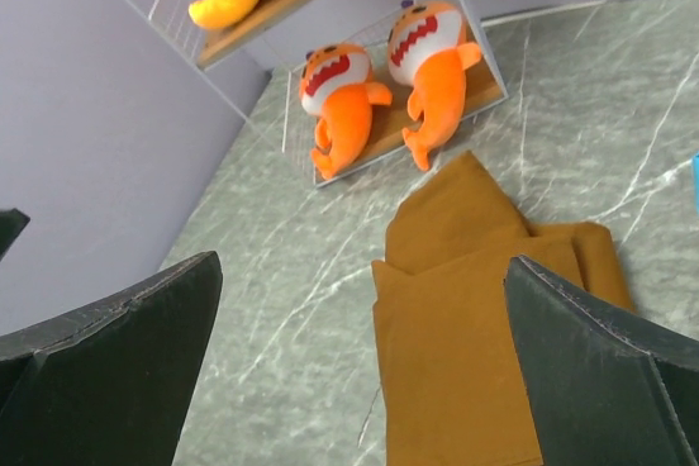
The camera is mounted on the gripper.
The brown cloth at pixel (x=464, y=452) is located 288 mm from the end effector's fingertips.
